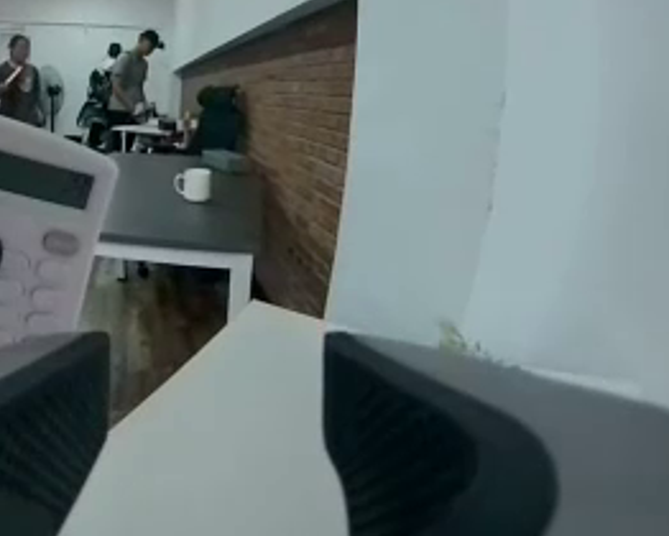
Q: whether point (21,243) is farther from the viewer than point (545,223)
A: no
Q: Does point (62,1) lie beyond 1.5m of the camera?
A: yes
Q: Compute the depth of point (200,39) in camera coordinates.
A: The range from the camera to point (200,39) is 2.72m.
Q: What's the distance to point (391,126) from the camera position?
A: Measured from the camera, point (391,126) is 0.71m away.
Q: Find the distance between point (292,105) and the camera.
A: The camera sees point (292,105) at a depth of 1.59m.
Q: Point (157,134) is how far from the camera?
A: Measured from the camera, point (157,134) is 2.95m away.
